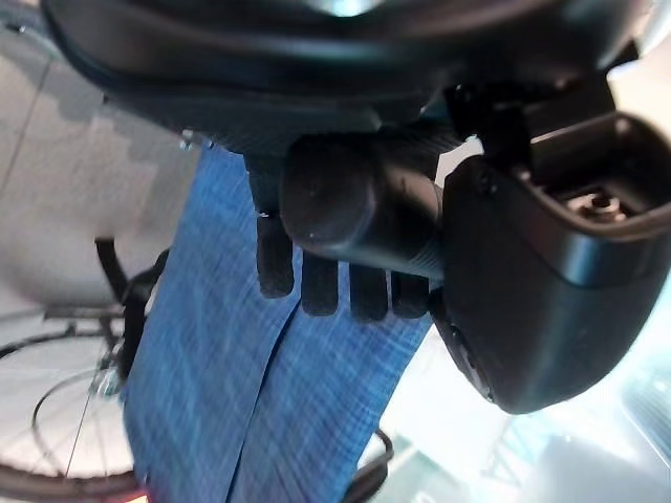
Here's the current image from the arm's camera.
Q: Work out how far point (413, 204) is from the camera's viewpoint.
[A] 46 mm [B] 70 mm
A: B
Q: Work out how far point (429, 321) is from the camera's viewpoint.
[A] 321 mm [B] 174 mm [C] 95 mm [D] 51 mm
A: B
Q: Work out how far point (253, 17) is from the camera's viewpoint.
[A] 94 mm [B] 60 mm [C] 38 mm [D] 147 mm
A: C
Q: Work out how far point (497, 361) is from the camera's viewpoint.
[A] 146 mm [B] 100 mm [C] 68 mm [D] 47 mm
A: C
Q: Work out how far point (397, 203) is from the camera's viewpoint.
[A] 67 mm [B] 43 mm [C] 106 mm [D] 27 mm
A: A
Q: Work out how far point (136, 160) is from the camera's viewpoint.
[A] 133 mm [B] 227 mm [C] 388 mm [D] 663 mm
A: D
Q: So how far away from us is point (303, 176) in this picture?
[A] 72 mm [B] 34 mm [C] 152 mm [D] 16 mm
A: A
